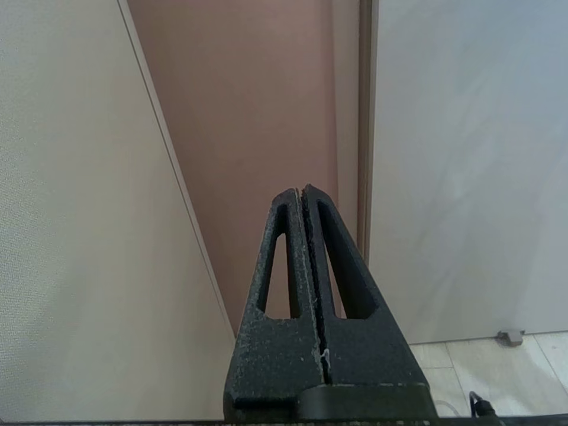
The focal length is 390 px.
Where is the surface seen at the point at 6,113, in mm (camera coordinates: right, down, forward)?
(-189, -68, 251)

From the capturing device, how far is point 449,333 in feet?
2.736

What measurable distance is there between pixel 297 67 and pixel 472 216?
0.380 meters

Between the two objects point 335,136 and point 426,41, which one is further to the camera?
point 335,136

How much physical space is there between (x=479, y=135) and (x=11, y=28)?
57.1 centimetres

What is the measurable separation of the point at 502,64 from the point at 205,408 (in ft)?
2.163

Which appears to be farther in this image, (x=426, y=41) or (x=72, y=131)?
(x=426, y=41)

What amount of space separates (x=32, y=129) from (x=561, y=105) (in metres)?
0.633

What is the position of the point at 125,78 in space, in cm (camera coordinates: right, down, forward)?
(-18.4, -15.5, 43.6)

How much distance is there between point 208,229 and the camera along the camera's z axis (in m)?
0.759

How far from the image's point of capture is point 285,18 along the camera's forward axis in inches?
20.88

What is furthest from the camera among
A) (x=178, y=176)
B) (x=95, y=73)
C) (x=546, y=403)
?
(x=546, y=403)

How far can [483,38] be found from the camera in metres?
0.499

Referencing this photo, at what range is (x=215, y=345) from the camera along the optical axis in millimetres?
698

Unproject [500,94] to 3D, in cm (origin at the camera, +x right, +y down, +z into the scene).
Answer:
(29.5, -16.2, 53.9)

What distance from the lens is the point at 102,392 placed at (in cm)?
33.0

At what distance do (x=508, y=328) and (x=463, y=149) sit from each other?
0.451 meters

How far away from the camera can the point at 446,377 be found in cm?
79.0

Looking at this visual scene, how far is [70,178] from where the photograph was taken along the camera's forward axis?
0.316 m

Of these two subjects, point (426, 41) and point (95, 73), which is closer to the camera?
point (95, 73)

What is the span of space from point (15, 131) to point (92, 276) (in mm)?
137

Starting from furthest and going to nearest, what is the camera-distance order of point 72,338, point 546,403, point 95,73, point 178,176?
point 546,403 > point 178,176 > point 95,73 > point 72,338

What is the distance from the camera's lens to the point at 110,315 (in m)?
0.355
